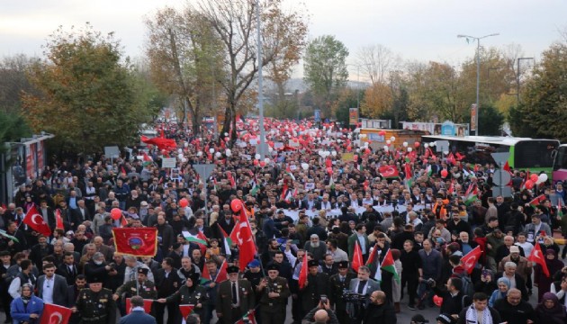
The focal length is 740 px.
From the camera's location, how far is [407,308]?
1313 centimetres

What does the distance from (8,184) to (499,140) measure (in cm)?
2111

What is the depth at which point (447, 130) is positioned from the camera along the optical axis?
44.0m

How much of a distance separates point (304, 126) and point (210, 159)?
32.0 m

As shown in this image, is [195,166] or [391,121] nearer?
[195,166]

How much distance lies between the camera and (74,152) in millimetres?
35188

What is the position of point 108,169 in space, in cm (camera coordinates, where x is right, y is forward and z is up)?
(-678, 2886, -30)

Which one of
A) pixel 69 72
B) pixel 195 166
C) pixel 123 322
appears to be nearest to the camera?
pixel 123 322

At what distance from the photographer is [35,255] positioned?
12680 mm

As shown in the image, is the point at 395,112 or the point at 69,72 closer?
the point at 69,72

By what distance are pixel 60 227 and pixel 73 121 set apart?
735 inches

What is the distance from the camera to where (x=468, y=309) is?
8.48 m

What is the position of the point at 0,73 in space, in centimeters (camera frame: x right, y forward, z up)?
(-1942, 5109, 608)

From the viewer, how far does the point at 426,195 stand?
1889 cm

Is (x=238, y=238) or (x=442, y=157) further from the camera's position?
(x=442, y=157)

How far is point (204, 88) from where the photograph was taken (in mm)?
54812

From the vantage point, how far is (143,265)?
11047mm

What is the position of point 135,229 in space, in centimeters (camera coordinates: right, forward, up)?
(-208, 1047, -96)

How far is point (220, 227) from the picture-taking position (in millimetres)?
14234

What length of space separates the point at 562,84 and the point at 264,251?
98.1 feet

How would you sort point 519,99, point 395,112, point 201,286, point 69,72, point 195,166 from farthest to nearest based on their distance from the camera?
1. point 395,112
2. point 519,99
3. point 69,72
4. point 195,166
5. point 201,286

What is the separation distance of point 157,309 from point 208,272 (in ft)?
3.46

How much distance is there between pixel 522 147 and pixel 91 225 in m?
20.9
